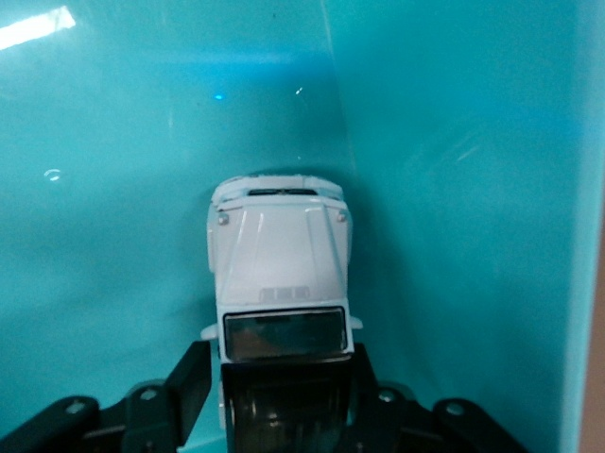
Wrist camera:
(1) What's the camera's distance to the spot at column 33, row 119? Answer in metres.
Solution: Approximately 0.129 m.
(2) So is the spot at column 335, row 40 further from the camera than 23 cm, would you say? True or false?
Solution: False.
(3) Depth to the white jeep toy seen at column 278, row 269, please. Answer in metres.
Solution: Approximately 0.125 m.
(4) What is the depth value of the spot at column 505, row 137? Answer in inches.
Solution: Approximately 3.2 in.
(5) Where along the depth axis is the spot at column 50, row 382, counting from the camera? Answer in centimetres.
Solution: Approximately 17.1 cm.
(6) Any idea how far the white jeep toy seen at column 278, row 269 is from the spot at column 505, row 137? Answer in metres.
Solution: Approximately 0.077 m.
